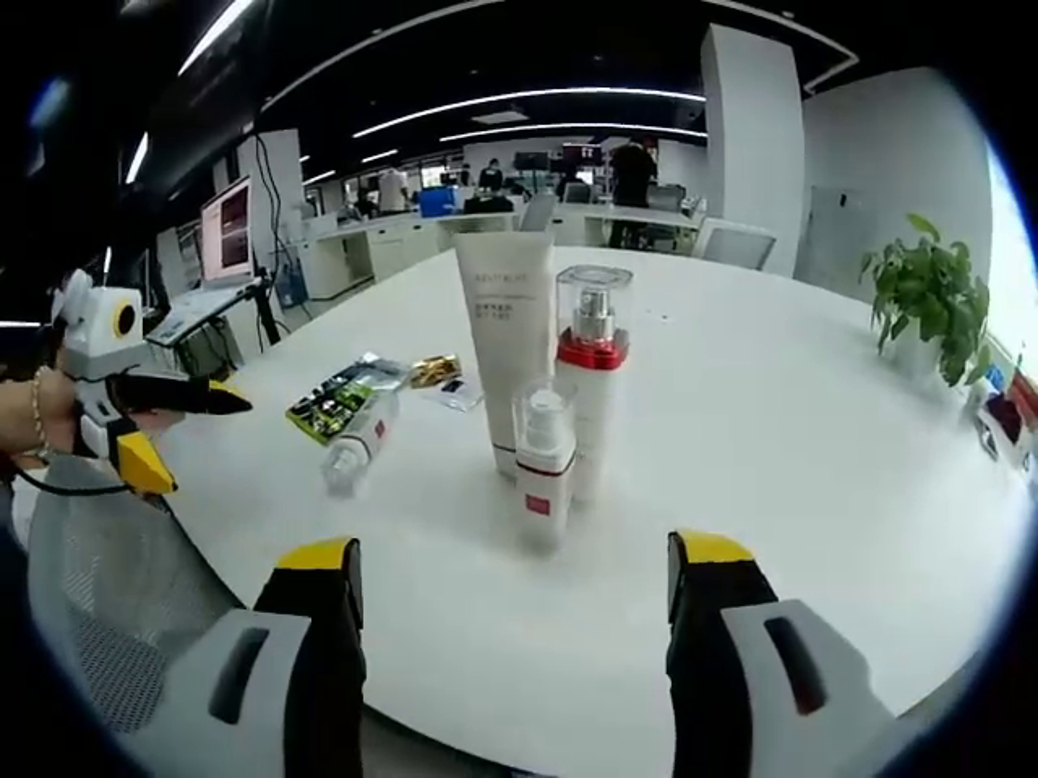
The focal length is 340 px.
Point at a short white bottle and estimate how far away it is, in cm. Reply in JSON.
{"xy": [542, 406], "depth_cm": 16.2}
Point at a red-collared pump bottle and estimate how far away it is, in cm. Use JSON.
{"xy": [592, 352], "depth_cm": 18.3}
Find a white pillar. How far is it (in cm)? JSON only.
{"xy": [743, 158], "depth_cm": 171.5}
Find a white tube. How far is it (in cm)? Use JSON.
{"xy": [503, 266], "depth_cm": 18.9}
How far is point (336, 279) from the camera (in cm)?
333.7
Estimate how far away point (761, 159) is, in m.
1.657
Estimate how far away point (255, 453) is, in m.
0.316
